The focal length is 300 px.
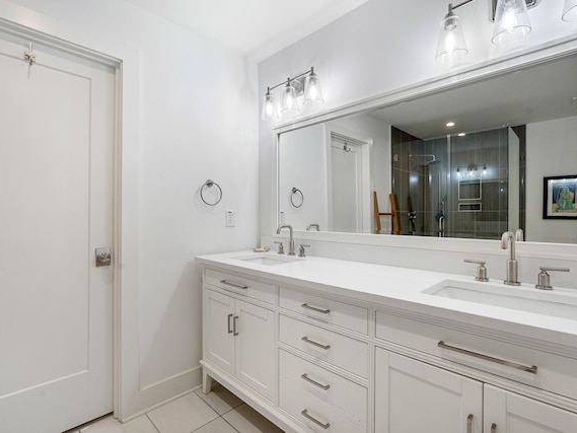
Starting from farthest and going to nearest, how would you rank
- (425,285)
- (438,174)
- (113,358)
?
(113,358) → (438,174) → (425,285)

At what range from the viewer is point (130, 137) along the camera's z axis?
70.6 inches

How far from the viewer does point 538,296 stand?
1.08 metres

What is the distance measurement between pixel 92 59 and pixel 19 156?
665 millimetres

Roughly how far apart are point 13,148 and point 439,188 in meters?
2.12

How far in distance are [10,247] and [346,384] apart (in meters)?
1.71

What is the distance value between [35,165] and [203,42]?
1317mm

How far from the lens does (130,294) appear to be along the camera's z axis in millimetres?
1802

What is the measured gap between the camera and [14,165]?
5.01 feet

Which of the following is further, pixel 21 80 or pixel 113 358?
pixel 113 358

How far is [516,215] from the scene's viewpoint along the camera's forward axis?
1262 millimetres

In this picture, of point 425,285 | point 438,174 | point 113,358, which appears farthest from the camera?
point 113,358

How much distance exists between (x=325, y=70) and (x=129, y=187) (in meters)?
1.41

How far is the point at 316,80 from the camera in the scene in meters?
1.92

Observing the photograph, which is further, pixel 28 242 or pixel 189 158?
pixel 189 158

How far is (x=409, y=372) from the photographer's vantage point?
1.01m

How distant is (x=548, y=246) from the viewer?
46.5 inches

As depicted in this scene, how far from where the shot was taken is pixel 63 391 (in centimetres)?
165

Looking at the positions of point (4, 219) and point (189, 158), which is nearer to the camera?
point (4, 219)

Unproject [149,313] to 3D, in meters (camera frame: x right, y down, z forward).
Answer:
(-0.86, 0.60, 1.90)

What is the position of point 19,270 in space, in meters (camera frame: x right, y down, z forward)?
(-1.34, 0.27, 1.54)

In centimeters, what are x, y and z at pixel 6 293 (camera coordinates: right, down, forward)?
(-138, 38, 151)

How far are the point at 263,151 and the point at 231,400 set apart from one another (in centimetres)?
178
